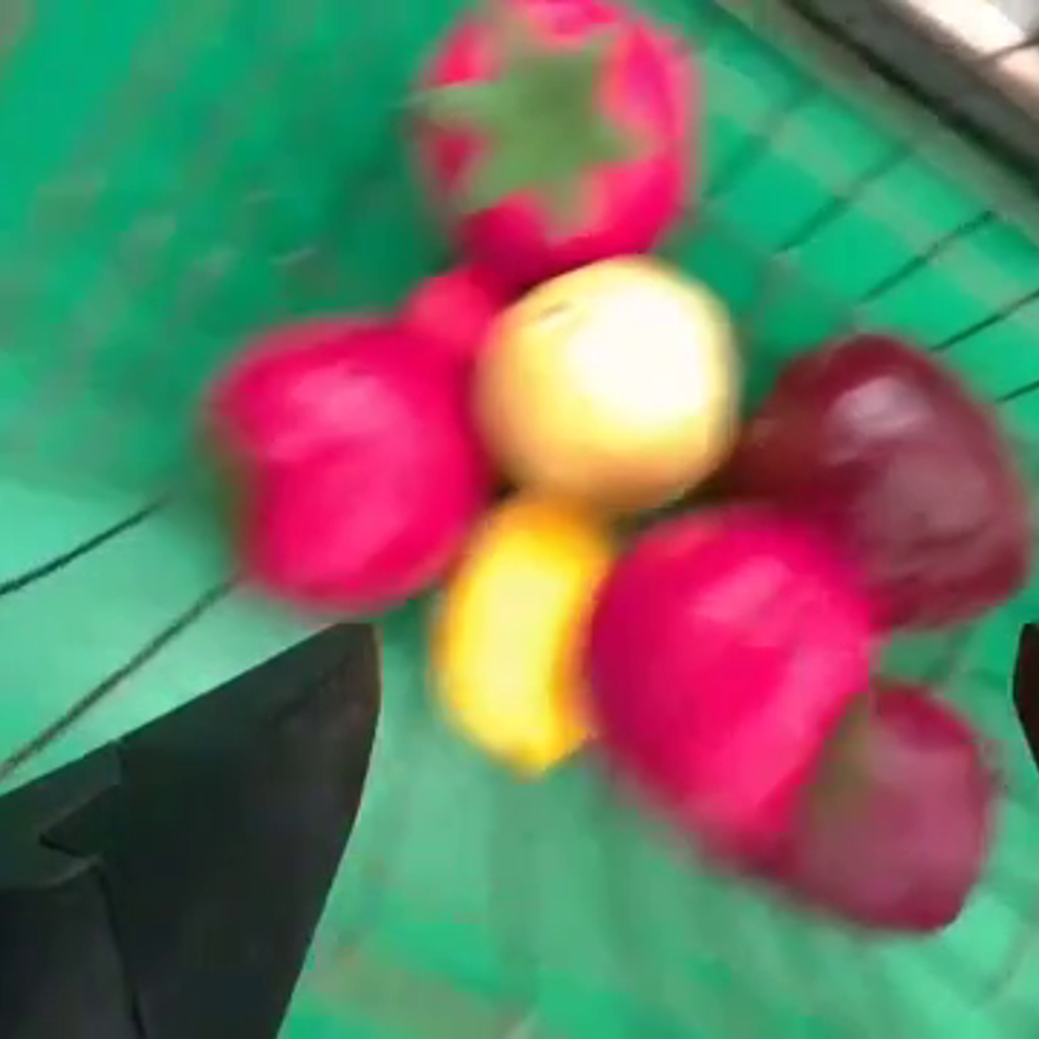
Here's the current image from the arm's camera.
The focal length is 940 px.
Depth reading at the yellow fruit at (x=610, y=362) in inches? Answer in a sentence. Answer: I'd estimate 7.9 in.
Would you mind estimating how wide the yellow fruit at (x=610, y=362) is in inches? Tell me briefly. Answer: Maybe 2.3 in.
